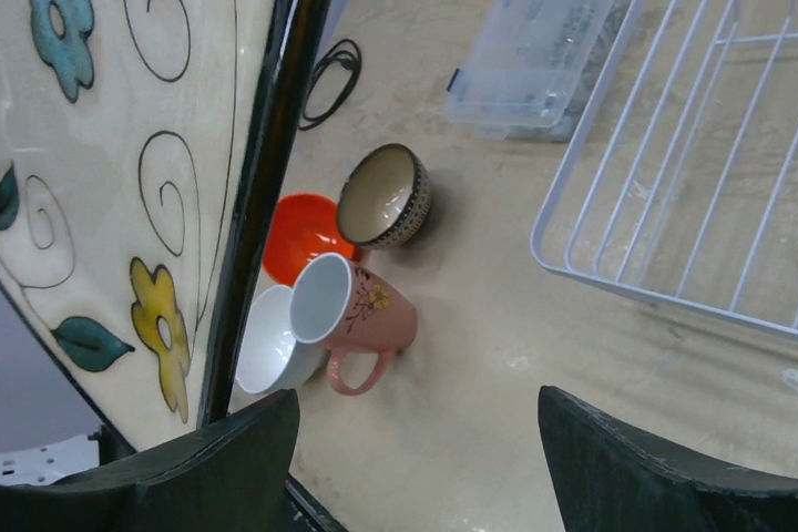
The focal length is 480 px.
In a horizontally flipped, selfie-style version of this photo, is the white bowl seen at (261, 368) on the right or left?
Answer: right
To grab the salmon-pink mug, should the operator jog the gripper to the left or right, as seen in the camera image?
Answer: left
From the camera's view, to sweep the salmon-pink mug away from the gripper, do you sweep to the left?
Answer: yes
